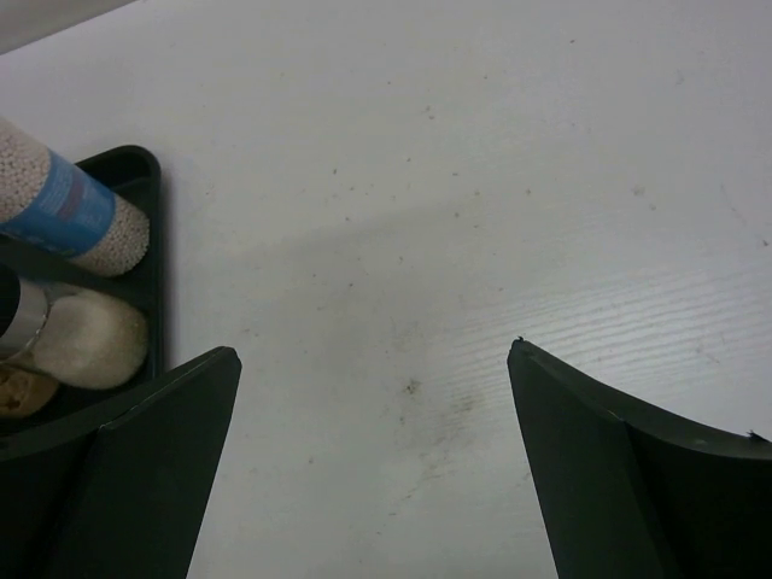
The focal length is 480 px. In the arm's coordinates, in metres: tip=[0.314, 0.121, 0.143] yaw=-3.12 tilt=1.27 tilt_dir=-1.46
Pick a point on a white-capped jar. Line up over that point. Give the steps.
White-capped jar: at (81, 337)
Where the gripper would land: (445, 410)
Offset right in the image ≈ -0.205 m
Offset up in the image ≈ 0.044 m
Image right, in the arm's axes = (cos(yaw), sin(yaw)) = (cos(-3.12), sin(-3.12)) = (-1.000, -0.022)
Image up, in the arm's axes = (-sin(yaw), cos(yaw)) = (0.022, -1.000)
Move = offset right · image right + offset up · image up = -0.205 · (-1.000, -0.022) + 0.044 · (0.022, -1.000) = (0.206, -0.039) m
Goal = tip + move = (0.314, 0.121) + (0.206, -0.039) = (0.520, 0.082) m
Length of the move = √(0.206² + (-0.039)²) = 0.210 m
Lined up to begin with (within 0.02 m)? 0.210 ≥ 0.02, so no
